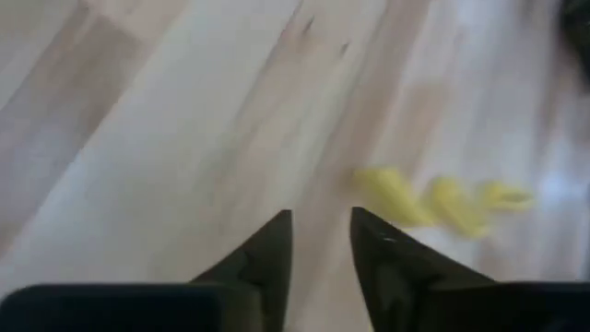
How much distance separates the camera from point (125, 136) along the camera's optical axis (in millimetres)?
121

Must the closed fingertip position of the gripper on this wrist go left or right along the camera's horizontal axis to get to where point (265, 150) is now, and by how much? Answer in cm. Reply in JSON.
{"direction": "left", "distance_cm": 2.6}

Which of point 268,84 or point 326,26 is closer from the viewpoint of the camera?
point 268,84

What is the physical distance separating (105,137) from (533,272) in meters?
0.365

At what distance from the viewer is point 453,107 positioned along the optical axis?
0.235 metres

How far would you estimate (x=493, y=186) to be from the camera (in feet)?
0.798

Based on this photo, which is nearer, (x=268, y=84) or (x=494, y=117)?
(x=268, y=84)

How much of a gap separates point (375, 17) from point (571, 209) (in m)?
0.331

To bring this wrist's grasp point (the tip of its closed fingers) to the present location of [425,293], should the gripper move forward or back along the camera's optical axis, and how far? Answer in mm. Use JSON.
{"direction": "back", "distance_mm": 53}

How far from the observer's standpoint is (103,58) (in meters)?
0.119

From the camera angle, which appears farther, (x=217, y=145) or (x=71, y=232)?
(x=217, y=145)

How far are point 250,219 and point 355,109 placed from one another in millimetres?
93

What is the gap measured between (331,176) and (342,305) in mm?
74

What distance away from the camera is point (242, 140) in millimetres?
146

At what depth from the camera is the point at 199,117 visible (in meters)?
0.137

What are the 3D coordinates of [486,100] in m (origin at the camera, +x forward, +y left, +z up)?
(0.260, -0.167, 0.060)

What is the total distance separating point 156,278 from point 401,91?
0.601ft

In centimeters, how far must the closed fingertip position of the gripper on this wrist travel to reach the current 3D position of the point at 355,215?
1.4

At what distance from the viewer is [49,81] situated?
4.32 inches

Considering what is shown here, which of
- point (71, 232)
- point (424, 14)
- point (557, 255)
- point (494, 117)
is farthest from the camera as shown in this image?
point (557, 255)

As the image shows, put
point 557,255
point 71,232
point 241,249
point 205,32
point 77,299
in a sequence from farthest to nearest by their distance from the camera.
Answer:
point 557,255 → point 205,32 → point 71,232 → point 241,249 → point 77,299

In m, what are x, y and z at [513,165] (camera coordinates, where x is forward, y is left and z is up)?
(0.277, -0.203, 0.003)

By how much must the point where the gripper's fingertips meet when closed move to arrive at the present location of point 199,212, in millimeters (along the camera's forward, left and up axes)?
(25, 54, -1)

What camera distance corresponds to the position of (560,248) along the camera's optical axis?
31.9 cm

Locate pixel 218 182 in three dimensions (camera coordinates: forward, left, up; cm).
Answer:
(13.9, 3.7, -0.6)

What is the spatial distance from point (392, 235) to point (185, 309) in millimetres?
60

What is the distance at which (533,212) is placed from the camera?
29.3 centimetres
